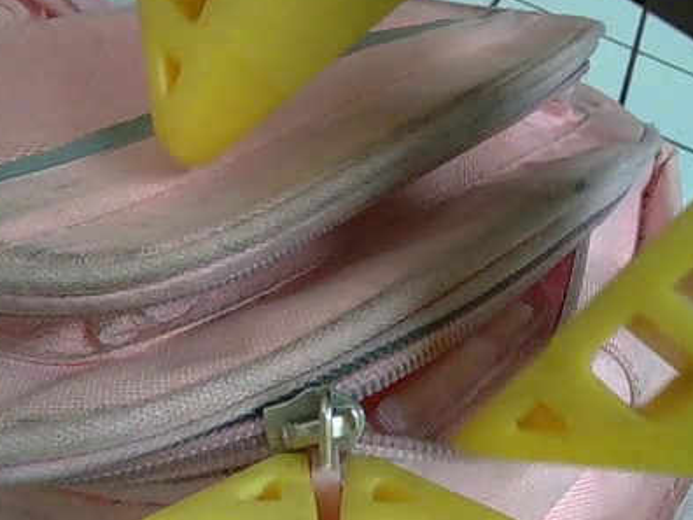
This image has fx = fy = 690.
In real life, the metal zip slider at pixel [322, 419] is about 13 millimetres long.
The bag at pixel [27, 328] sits 110 millimetres from the camera.
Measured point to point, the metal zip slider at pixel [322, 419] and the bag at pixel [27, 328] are 51 millimetres apart.
